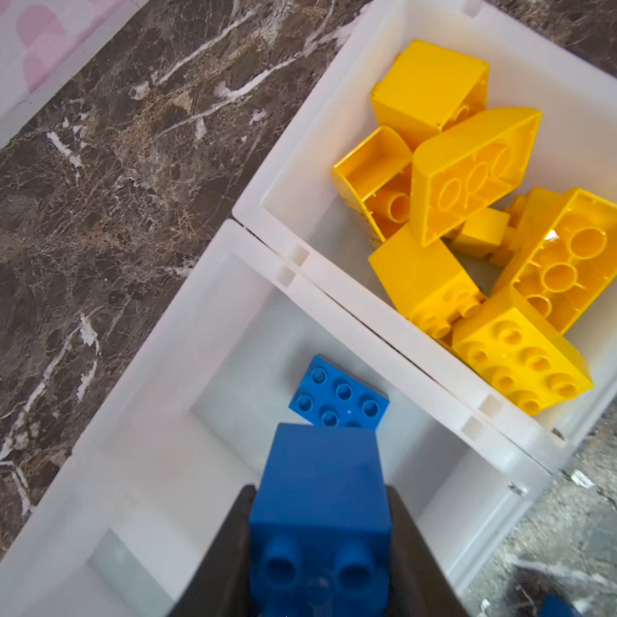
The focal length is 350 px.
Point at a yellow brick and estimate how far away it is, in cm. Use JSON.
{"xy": [506, 341], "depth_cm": 14.3}
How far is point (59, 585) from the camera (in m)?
0.21
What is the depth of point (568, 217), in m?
0.14
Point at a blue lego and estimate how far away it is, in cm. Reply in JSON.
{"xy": [321, 534], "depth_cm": 7.8}
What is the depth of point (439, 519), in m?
0.18
